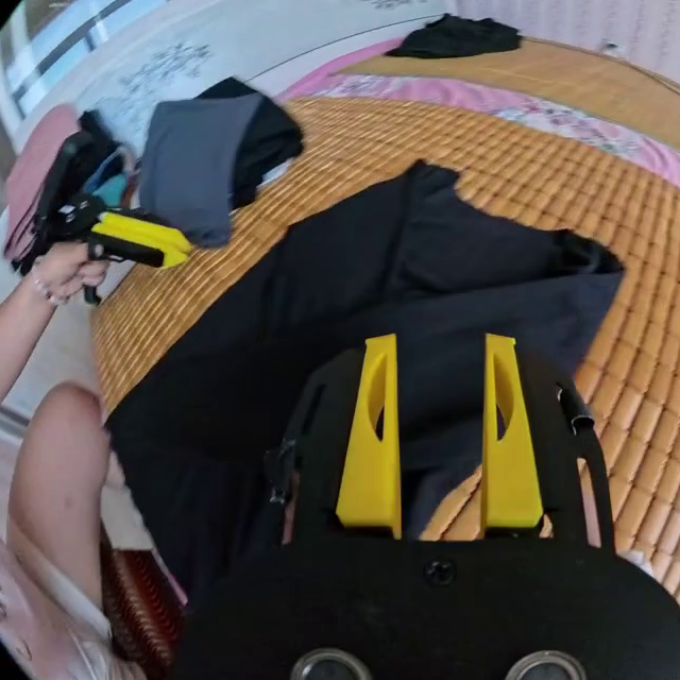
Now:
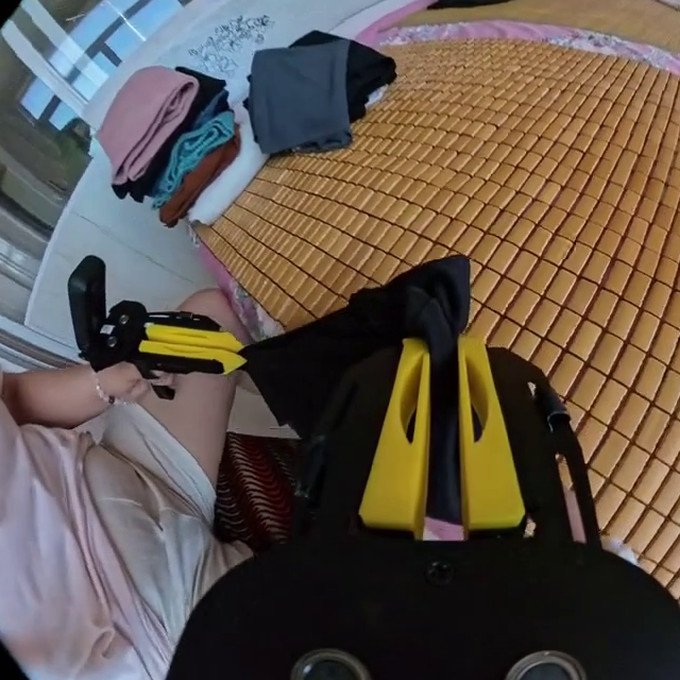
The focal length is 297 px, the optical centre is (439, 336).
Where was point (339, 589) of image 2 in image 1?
on the gripper
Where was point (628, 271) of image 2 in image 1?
hidden
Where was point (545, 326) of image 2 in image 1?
hidden
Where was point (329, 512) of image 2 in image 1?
on the gripper
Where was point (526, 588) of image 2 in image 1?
on the gripper
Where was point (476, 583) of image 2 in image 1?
on the gripper
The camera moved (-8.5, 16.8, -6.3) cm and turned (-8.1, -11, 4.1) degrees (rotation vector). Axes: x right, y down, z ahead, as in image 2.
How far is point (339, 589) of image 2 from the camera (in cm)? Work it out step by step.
In image 1: it moves with the camera, so can't triangulate
Estimated depth: about 4.0 cm
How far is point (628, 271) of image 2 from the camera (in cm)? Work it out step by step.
In image 1: hidden, so can't triangulate
Estimated depth: about 24.9 cm
